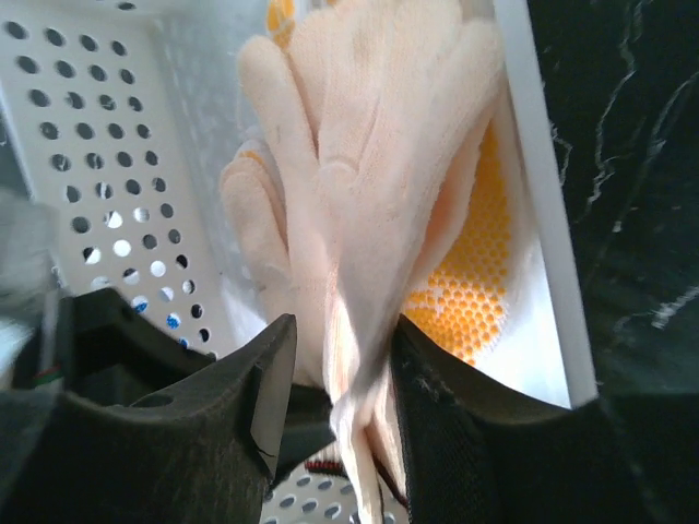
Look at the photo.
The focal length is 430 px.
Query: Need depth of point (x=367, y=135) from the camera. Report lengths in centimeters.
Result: 14.8
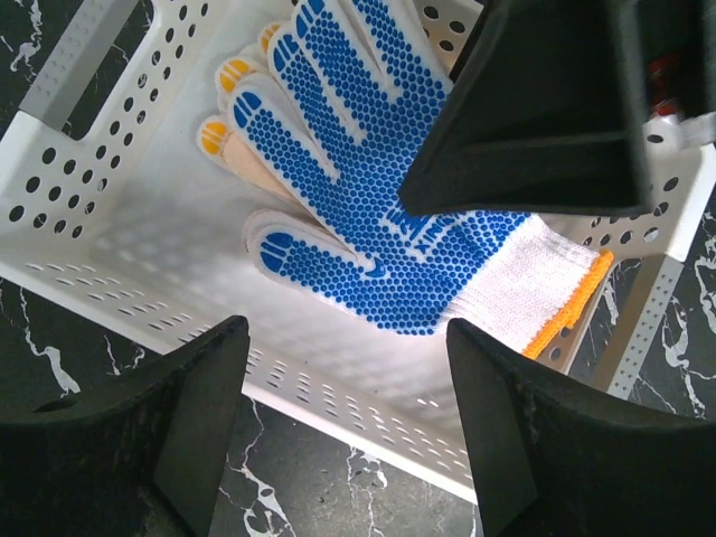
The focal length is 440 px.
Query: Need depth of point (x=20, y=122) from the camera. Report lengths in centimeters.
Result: 18.6
